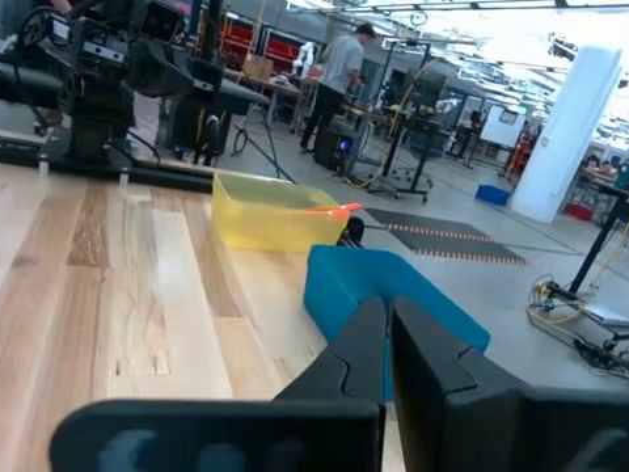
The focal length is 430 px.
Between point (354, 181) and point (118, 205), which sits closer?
point (118, 205)

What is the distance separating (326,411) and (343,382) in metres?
0.029

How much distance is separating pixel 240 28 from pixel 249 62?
38.0cm

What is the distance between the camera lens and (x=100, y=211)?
0.564m

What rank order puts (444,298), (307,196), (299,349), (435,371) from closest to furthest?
1. (435,371)
2. (299,349)
3. (444,298)
4. (307,196)

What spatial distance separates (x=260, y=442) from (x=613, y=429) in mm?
29

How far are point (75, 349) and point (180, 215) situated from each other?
0.321m

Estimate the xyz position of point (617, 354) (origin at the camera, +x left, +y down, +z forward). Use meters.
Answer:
(-1.894, 0.740, 2.537)

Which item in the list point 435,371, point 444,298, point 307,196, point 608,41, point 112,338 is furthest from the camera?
point 608,41

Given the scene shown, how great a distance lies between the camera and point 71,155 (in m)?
0.655

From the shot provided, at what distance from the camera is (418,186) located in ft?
18.082

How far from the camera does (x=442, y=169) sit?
6247 mm

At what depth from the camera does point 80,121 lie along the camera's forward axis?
636mm

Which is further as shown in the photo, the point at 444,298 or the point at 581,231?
the point at 581,231

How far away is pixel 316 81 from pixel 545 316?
11.995ft

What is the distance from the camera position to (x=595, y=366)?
2380 mm

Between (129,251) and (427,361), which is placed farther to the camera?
(129,251)

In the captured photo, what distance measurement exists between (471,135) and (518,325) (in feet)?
12.381

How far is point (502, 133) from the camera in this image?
552.8 cm

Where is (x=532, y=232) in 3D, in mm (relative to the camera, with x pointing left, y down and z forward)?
(-2667, -39, 5052)

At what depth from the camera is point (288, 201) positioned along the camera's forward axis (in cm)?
71.4

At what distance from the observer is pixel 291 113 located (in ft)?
18.207

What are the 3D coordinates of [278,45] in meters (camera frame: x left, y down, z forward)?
(0.429, -2.300, 5.144)
